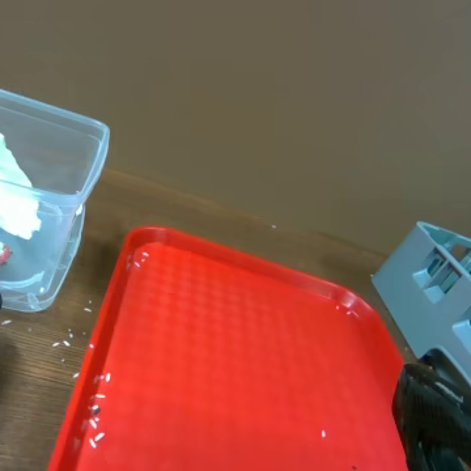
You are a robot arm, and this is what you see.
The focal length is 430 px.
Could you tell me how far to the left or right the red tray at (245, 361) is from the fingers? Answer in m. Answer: 0.045 m to the right
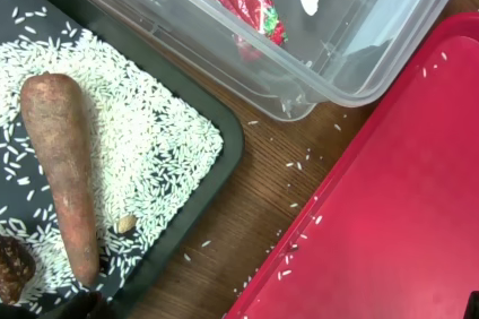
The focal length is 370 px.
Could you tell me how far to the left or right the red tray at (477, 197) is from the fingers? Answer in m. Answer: 0.163 m to the right
